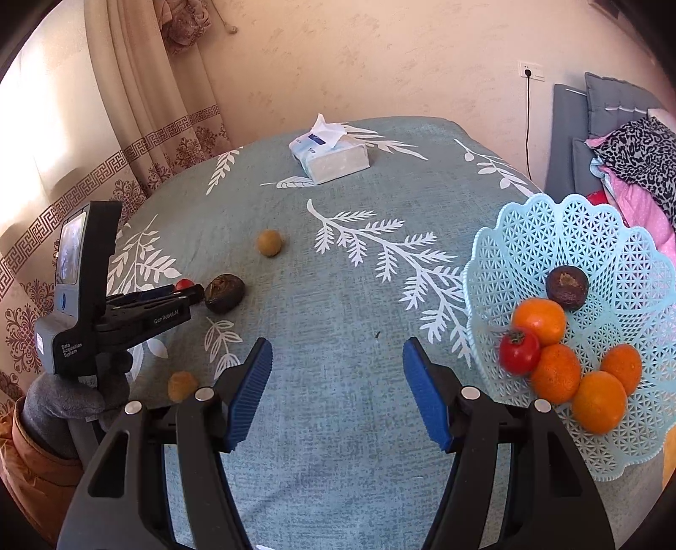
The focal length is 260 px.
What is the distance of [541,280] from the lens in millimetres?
167

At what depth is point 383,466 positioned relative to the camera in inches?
4.61

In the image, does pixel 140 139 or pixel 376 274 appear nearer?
pixel 376 274

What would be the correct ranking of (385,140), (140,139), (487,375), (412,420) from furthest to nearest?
1. (140,139)
2. (385,140)
3. (412,420)
4. (487,375)

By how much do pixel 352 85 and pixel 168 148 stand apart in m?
0.770

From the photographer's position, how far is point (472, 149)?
36.5cm

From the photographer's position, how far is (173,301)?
169 mm

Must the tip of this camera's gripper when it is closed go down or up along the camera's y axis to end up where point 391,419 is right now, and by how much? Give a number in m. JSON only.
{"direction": "down", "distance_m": 0.050}

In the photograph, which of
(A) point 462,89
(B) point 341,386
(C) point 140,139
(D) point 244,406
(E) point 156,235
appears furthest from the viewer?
(A) point 462,89

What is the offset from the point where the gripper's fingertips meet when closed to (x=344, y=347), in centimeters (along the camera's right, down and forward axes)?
(0.6, 1.4, 5.3)

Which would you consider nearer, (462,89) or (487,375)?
(487,375)

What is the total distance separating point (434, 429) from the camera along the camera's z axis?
71 millimetres

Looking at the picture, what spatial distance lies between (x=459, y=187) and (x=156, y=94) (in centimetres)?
91.5

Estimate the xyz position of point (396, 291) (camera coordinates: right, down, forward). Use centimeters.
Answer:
(5.0, 1.1, 20.7)

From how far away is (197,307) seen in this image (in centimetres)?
24.3

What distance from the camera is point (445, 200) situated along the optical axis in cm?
27.7

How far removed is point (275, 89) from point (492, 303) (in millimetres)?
1170

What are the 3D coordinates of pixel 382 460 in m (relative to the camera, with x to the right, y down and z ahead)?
(0.028, 0.104, 0.121)

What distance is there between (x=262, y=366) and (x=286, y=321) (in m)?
0.107

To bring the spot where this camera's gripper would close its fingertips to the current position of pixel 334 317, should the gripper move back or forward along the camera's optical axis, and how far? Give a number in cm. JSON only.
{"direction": "forward", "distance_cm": 7.3}

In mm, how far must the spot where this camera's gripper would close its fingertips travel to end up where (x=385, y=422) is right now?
60

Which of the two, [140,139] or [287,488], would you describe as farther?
[140,139]

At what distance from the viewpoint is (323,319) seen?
0.667 feet

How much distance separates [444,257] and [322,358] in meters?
0.139

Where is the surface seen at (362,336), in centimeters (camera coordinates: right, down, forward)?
(2.0, 4.2, 18.5)

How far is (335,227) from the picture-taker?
0.917 feet

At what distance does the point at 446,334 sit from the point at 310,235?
175 mm
